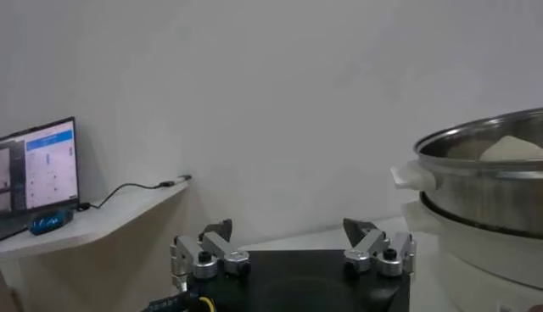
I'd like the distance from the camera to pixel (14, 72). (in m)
approx. 0.770 m
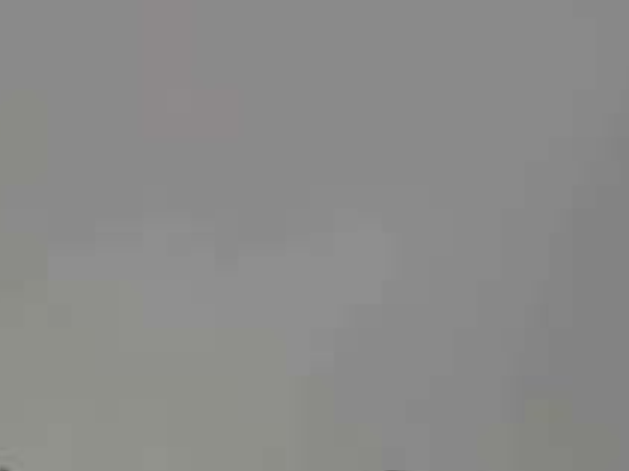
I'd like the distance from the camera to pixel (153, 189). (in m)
approx. 0.549 m
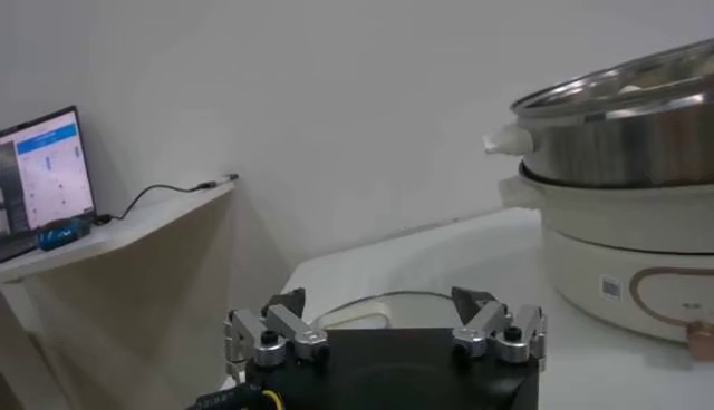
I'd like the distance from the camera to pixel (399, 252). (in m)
approx. 0.673 m
